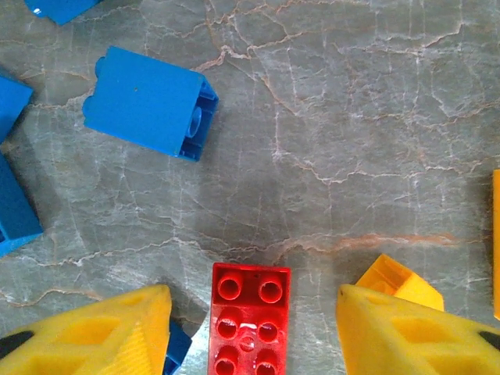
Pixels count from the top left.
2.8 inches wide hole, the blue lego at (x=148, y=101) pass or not Yes
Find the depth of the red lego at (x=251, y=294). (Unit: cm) Approx. 12.0 centimeters
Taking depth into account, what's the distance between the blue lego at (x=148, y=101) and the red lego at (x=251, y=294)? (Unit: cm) Approx. 8.3 centimeters
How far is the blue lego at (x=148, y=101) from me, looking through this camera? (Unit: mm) Approx. 112 millimeters
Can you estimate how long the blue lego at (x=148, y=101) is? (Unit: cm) Approx. 4.8 centimeters
